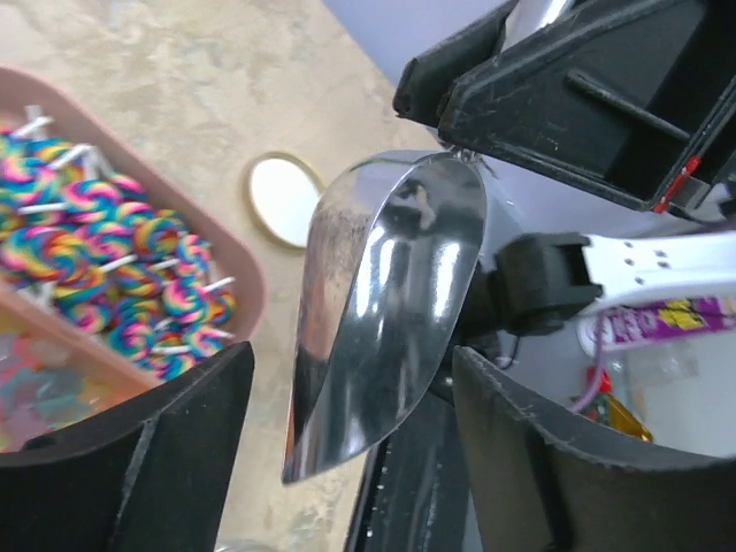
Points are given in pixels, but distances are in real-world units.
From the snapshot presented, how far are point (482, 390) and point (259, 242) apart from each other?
10.42 inches

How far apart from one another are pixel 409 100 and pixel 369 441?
0.093m

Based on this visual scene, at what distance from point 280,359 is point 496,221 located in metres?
0.454

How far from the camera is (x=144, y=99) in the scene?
308 millimetres

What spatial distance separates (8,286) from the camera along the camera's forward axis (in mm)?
188

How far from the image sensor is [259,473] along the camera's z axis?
28.8 centimetres

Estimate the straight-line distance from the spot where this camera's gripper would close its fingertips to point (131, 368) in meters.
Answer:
0.129

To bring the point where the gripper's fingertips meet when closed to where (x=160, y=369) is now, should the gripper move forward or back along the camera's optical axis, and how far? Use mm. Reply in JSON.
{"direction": "forward", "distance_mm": 87}

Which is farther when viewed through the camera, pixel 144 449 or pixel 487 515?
pixel 487 515

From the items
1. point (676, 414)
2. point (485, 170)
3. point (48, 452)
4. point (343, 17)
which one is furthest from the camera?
point (676, 414)

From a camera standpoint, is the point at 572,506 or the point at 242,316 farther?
the point at 242,316

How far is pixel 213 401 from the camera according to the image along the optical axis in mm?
114

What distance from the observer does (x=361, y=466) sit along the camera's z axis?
1.145ft

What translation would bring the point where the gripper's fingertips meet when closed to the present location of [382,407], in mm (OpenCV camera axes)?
(10, 12, -21)

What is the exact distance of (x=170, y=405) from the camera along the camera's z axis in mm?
90

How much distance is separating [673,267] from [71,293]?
17.21 inches

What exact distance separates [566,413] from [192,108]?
0.340 meters

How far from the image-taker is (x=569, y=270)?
37.9 cm

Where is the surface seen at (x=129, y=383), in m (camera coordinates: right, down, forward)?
(-0.121, 0.051, 0.218)

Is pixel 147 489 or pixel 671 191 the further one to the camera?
pixel 671 191

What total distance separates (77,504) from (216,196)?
11.46 inches

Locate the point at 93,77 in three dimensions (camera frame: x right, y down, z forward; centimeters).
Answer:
(-18.2, -13.0, 28.6)

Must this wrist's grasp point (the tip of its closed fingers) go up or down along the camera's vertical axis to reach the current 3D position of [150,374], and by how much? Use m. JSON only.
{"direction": "down", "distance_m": 0.024}

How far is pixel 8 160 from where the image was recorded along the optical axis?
21.5cm

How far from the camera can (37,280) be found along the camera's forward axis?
20.4 cm

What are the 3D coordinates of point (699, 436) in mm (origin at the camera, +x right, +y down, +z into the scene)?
(624, 302, 851)

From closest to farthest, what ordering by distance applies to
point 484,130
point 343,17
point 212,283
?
point 484,130 < point 212,283 < point 343,17
